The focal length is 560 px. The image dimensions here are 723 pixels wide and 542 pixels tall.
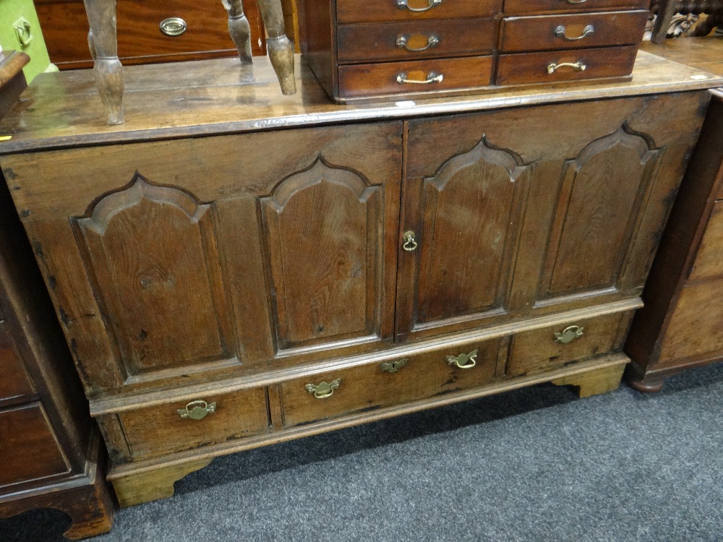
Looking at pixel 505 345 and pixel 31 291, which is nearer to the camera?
pixel 31 291

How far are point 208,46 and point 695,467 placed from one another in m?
2.25

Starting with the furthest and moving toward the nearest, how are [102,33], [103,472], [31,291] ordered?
[103,472] > [31,291] > [102,33]

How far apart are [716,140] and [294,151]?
106 cm

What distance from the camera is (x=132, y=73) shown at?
140cm

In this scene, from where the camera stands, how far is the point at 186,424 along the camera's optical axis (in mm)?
1456

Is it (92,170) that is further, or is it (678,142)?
(678,142)

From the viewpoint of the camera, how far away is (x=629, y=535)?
4.75 ft

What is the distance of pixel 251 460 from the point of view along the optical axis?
1667mm

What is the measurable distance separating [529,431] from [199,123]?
1310 millimetres

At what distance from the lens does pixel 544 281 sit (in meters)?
1.56

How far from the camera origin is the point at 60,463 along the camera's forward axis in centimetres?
133

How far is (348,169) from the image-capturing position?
1.21 metres

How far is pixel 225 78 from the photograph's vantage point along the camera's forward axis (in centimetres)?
135

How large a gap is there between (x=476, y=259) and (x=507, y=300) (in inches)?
7.4

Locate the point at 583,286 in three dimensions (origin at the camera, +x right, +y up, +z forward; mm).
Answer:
(632, -44, 1606)

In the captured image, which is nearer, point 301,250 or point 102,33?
point 102,33

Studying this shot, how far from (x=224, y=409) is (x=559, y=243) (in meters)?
0.98

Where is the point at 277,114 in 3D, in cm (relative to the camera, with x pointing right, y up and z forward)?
(-17, 31, 113)

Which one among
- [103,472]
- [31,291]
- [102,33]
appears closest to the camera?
[102,33]

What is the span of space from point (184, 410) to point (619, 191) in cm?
125

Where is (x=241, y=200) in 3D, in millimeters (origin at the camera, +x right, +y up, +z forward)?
(-252, 148, 1186)

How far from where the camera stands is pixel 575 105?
1.28 meters
